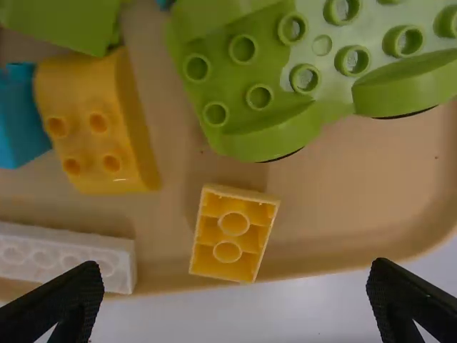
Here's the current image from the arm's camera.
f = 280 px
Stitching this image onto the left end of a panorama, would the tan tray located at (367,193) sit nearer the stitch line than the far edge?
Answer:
yes
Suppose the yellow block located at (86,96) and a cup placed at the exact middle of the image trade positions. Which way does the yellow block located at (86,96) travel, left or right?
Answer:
right
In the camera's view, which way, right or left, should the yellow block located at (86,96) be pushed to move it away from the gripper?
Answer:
left
